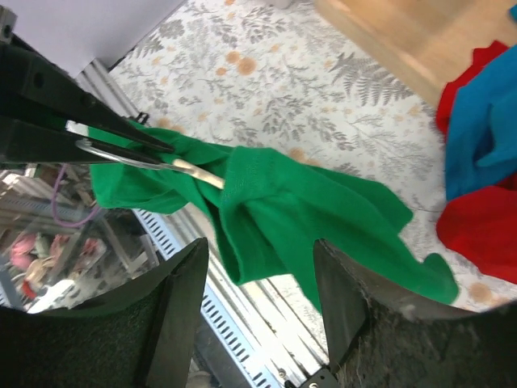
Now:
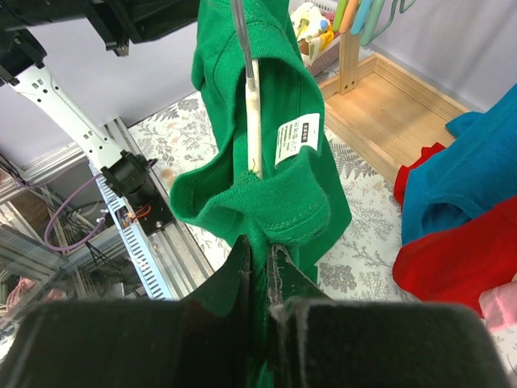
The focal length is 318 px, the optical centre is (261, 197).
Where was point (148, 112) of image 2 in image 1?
[127, 46]
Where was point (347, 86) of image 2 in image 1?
out of view
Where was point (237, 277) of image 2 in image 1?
on the gripper
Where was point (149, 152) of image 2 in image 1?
[139, 99]
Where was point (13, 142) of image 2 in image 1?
out of view
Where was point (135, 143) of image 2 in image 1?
[120, 90]
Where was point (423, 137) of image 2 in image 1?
[476, 32]
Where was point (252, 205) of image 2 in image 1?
moved
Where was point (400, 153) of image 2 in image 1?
[444, 63]
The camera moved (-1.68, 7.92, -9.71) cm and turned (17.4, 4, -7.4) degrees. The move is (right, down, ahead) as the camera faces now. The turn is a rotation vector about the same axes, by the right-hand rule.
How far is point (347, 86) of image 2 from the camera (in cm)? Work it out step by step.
Same point in image 1: out of view, so can't triangulate
Depth by eye ≈ 80.8 cm
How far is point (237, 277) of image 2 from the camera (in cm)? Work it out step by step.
Same point in image 1: it moves with the camera, so can't triangulate
Depth by eye ≈ 9.1 cm
